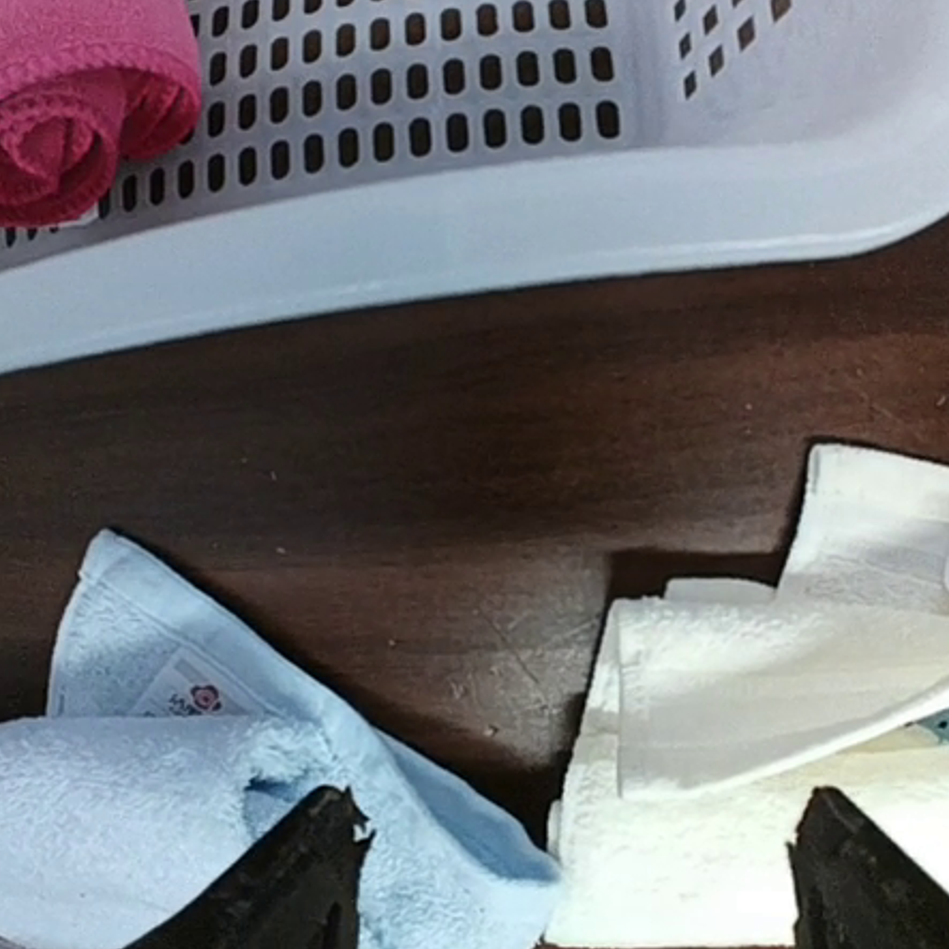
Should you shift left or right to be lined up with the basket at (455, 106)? left
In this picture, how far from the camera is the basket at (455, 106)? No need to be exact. 17 cm
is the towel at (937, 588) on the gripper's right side yep
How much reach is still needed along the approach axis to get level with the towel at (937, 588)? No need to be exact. 9 cm
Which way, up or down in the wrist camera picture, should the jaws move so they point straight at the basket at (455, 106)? up
